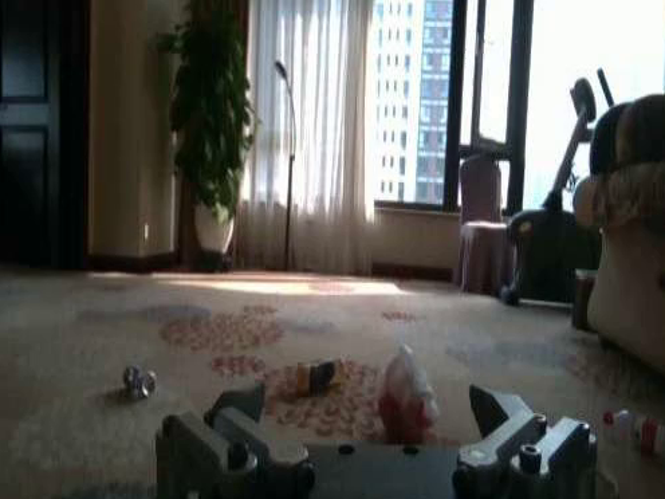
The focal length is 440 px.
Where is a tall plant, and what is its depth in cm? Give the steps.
Location: (211, 106)
Endpoints: (169, 115), (249, 104)
Apparent span = sqrt((249 - 169)^2 + (115 - 104)^2) = 81 px
Real span ≈ 62.6 cm
Distance = focal length * real span / apparent span = 440 * 62.6 / 81 = 340.0 cm
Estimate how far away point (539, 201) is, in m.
4.007
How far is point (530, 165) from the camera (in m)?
4.032
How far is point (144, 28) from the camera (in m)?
3.239
